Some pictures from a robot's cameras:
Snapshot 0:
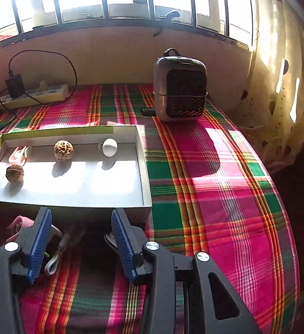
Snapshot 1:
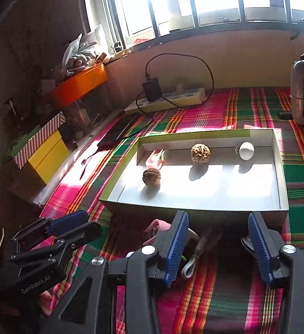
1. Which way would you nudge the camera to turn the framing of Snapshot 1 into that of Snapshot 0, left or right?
right
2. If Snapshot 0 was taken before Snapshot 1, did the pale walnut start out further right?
no
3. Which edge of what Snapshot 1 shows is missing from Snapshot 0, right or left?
left
